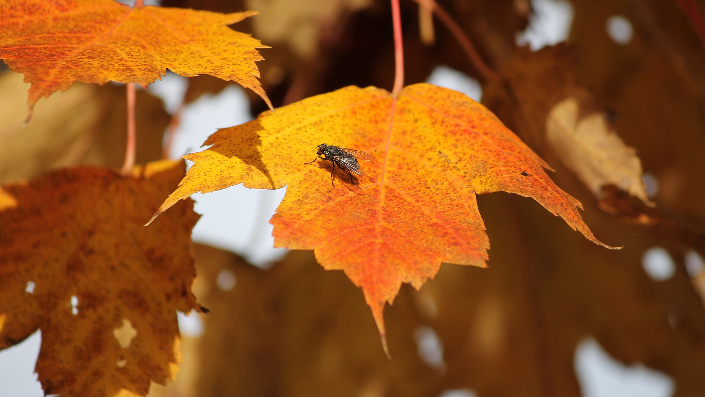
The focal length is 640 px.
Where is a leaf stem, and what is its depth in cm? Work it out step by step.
Position in the image: (130, 131)
Edges: (127, 174), (132, 82)
Size in pixels = √((132 − 127)² + (174 − 82)²) = 92 px
Real size ≈ 1.7 cm
Depth = focal length × real size / size in pixels = 640 × 1.7 / 92 = 11.8 cm
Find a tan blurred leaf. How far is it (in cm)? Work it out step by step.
Position in the image: (593, 149)
Edges: (551, 111), (651, 204)
Size in pixels = √((651 − 551)² + (204 − 111)²) = 137 px
Real size ≈ 2.4 cm
Depth = focal length × real size / size in pixels = 640 × 2.4 / 137 = 11.2 cm
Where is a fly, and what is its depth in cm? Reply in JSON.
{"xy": [343, 160], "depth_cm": 9.1}
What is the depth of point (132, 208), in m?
0.109
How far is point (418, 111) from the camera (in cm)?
9.6
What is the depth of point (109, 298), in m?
0.102
